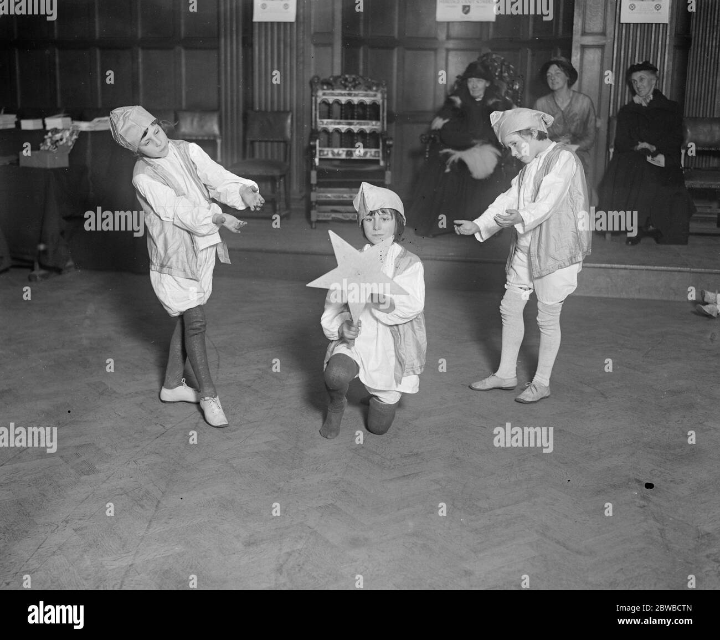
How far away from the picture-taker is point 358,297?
10.0 feet

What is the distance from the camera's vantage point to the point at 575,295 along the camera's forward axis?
5.67 meters

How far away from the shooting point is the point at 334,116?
7.40m

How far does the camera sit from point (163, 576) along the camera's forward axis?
7.91 feet

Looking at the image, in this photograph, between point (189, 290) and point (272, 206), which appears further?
point (272, 206)

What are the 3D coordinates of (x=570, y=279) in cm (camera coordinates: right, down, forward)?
(89, -17, 368)

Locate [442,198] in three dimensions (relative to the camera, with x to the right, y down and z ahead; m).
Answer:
(0.62, -0.91, 6.45)

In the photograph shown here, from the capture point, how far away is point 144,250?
6148 mm

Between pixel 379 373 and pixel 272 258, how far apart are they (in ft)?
9.43

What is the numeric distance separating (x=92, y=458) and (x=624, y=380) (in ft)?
7.92

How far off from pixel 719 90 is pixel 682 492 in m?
5.18

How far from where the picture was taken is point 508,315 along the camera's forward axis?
3.87m

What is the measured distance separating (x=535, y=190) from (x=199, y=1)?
502 cm

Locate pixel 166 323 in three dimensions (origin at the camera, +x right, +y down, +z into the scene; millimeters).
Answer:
(-1113, 19, 4984)

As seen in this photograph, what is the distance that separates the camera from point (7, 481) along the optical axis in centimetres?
302

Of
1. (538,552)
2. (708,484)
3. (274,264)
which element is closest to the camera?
(538,552)

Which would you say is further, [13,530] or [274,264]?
[274,264]

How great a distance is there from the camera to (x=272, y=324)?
495cm

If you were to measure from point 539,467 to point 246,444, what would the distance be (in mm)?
1106

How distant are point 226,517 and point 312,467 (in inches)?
18.2

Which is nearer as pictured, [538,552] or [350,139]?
[538,552]

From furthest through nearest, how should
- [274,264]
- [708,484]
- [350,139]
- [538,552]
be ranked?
[350,139] → [274,264] → [708,484] → [538,552]

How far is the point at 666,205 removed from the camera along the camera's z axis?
6277 millimetres
